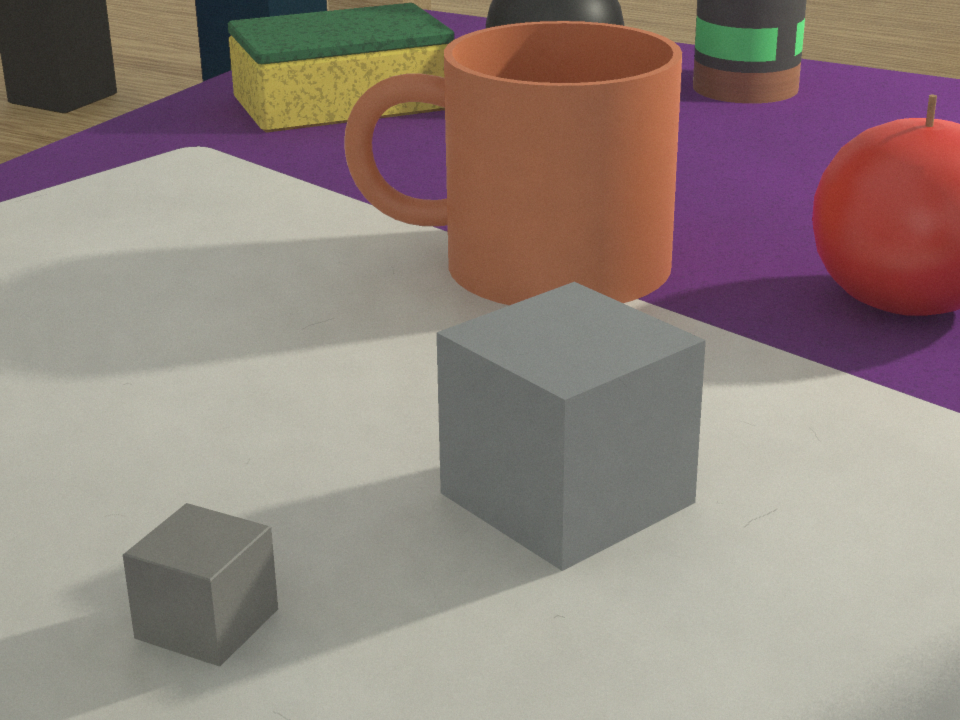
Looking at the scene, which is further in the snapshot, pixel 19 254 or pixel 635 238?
pixel 19 254

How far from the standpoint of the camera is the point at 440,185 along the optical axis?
2.086 ft

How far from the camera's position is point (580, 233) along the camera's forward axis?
510 mm

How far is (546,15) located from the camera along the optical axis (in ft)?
2.276

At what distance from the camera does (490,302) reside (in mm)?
530

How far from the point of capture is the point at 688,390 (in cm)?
39.3

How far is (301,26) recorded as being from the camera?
721 mm

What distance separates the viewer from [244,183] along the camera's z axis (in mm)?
640

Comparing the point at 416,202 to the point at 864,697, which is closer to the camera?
the point at 864,697

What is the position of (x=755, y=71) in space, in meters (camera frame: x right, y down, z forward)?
(0.132, -0.138, 0.725)

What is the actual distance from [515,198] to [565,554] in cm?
16.3

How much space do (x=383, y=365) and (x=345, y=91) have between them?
0.252 meters

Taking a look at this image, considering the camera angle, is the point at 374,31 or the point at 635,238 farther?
the point at 374,31

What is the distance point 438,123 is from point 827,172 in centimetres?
24.7

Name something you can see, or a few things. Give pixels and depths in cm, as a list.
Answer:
- sponge (331,61): 69.5 cm
- mug (544,157): 49.9 cm

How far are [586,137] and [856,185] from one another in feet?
0.291

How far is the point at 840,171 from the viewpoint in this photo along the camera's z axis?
49.9 centimetres

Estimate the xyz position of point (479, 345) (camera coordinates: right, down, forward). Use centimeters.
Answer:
(0.0, -0.4, 38.9)
